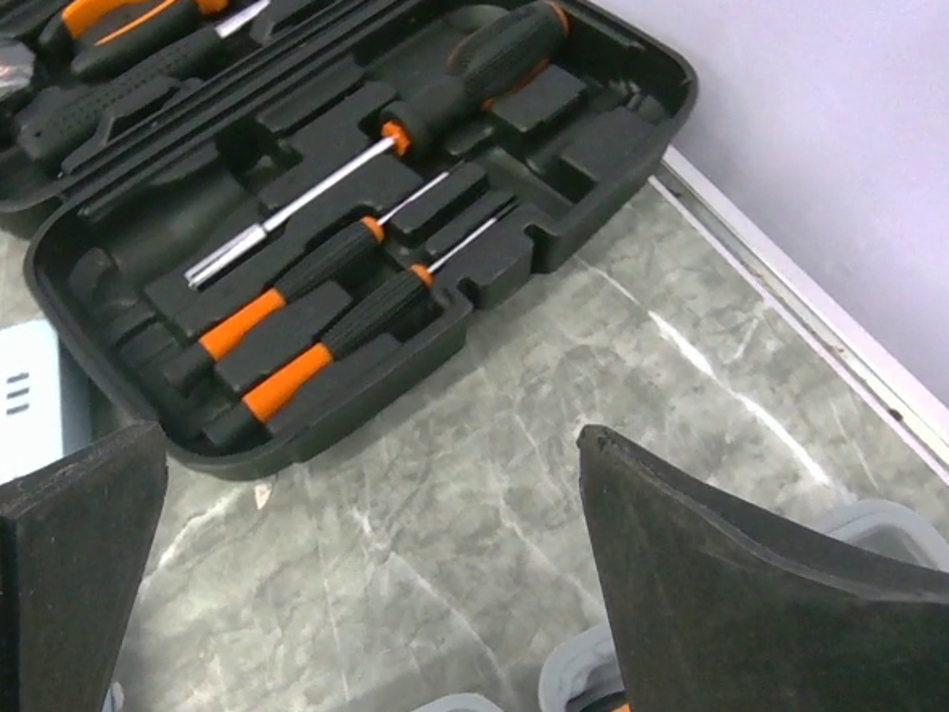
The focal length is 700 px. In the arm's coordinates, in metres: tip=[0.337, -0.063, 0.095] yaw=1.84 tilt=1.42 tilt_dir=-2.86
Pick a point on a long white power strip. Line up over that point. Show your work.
Long white power strip: at (12, 399)
Going straight down, the gripper lands at: (412, 554)
Offset right in the picture ≈ -0.133 m
Offset up in the picture ≈ 0.048 m
Picture right, in the arm's axes = (cos(yaw), sin(yaw)) = (cos(1.84), sin(1.84)) = (-0.266, 0.964)
Picture up, in the arm's axes = (-sin(yaw), cos(yaw)) = (-0.964, -0.266)
Move = offset right × picture right + offset up × picture up = -0.133 × (-0.266, 0.964) + 0.048 × (-0.964, -0.266) = (-0.011, -0.141) m
Goal = tip + move = (0.337, -0.063) + (-0.011, -0.141) = (0.326, -0.204) m
Length of the move = √((-0.011)² + (-0.141)²) = 0.141 m
Lined up to begin with (within 0.02 m)? 0.141 ≥ 0.02, so no
